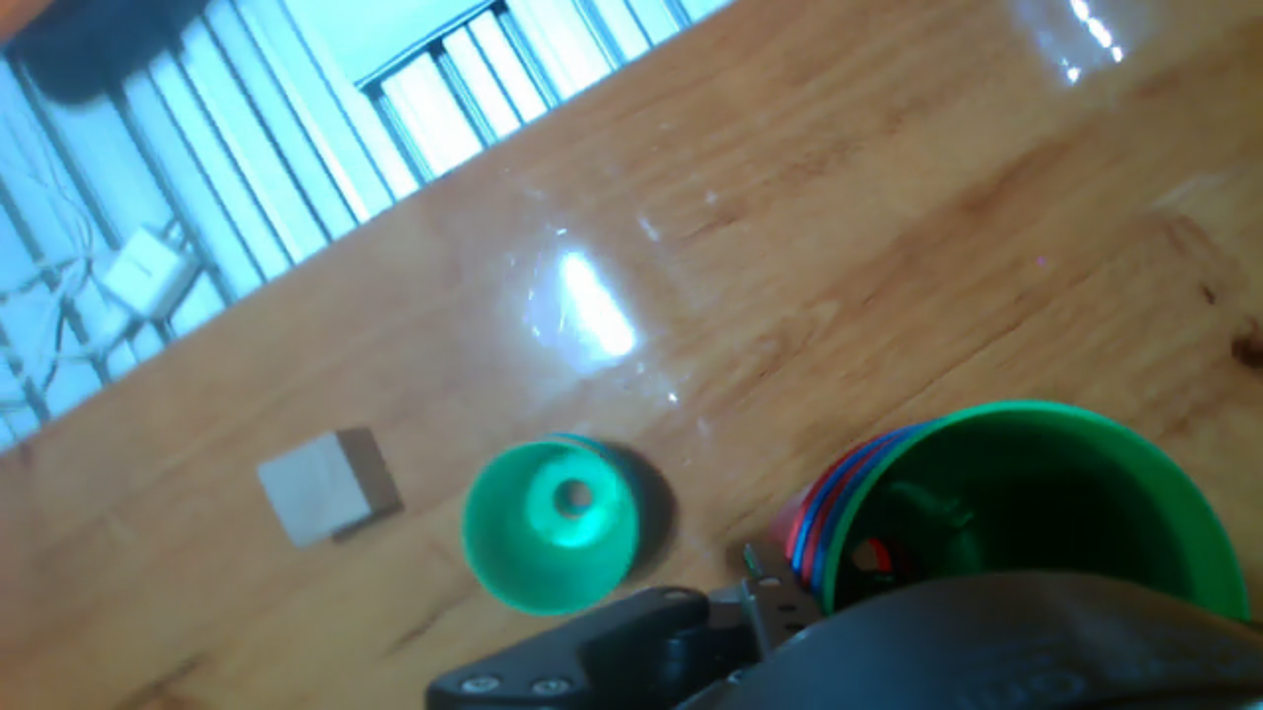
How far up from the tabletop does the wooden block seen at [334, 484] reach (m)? 0.053
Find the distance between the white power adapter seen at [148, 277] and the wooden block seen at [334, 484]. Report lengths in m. 0.170
